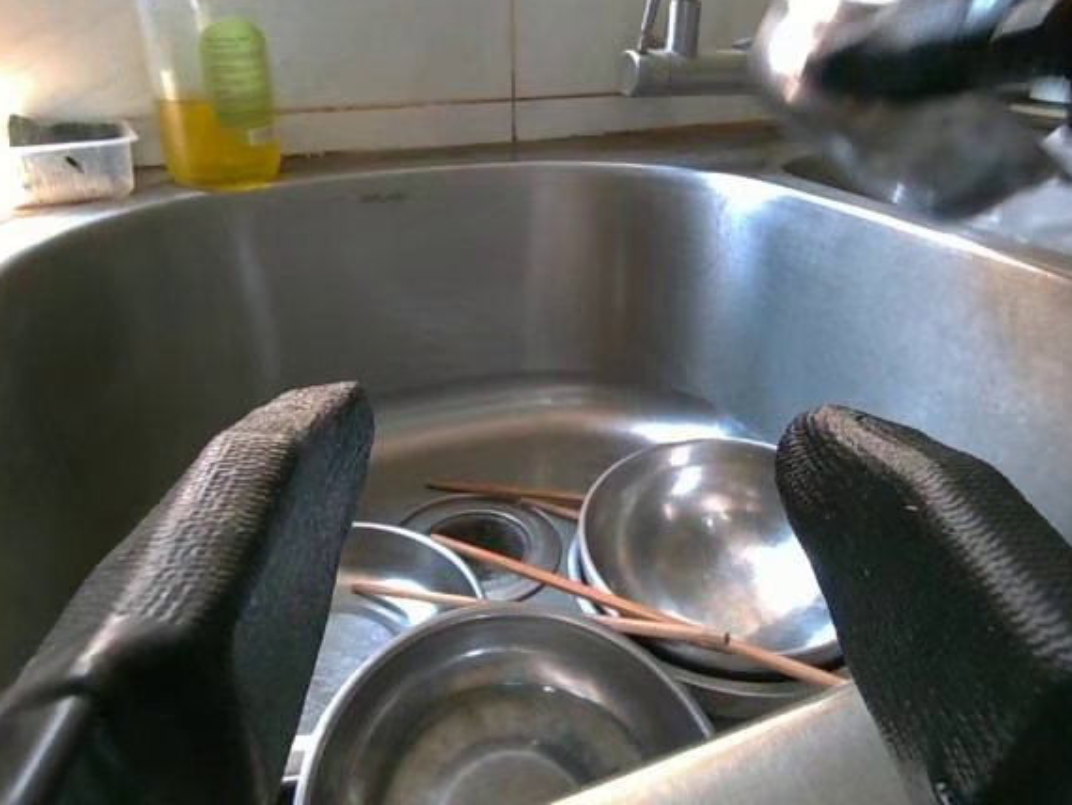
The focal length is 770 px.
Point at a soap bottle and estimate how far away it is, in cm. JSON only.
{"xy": [205, 44], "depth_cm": 43.3}
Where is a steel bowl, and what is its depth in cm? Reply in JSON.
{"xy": [503, 702], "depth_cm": 32.3}
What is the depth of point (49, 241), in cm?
37.6
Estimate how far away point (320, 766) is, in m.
0.27
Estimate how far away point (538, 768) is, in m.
0.31
